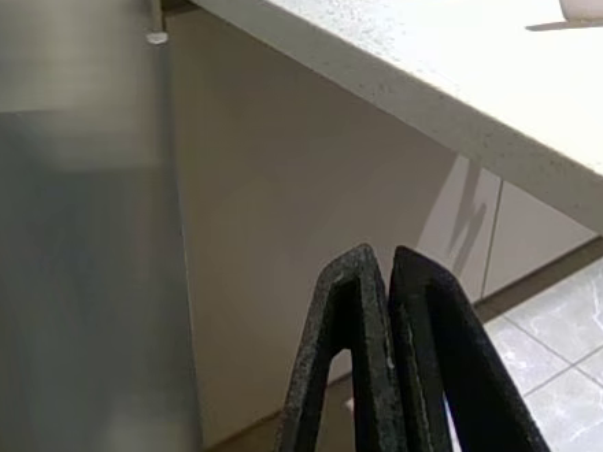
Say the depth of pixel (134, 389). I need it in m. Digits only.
1.006
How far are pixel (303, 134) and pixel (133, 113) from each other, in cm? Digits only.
31.6
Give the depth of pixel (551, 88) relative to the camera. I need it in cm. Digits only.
62.6
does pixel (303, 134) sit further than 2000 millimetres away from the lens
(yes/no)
No
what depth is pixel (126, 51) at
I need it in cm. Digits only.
80.3
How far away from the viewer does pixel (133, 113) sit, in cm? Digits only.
83.5
